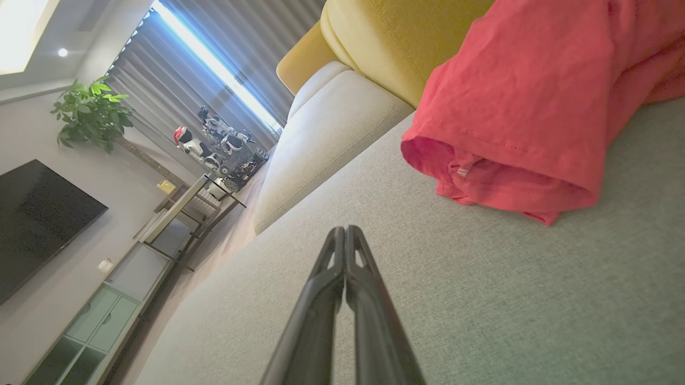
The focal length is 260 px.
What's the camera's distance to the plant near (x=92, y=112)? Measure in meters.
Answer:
2.64 m.
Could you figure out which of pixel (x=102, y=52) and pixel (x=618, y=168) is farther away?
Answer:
Pixel (x=102, y=52).
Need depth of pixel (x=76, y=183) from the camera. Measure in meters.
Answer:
2.45 m.
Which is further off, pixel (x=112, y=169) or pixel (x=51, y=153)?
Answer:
Pixel (x=112, y=169).
